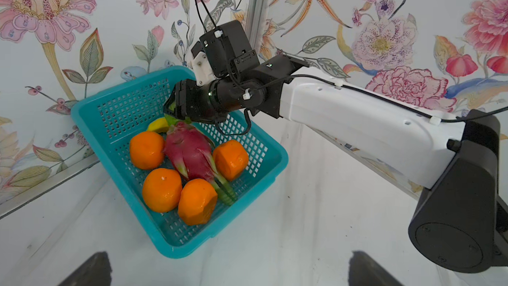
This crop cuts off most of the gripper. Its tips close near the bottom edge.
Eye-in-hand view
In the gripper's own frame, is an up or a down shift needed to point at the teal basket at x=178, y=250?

down

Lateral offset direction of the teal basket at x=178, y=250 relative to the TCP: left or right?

left

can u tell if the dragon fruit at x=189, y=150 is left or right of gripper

left

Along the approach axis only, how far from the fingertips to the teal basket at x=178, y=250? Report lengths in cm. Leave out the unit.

16.0

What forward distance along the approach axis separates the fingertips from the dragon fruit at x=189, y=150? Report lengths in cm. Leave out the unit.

32.5

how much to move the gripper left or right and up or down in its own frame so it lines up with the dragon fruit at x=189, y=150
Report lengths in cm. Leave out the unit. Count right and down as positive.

-6.9, 15.0

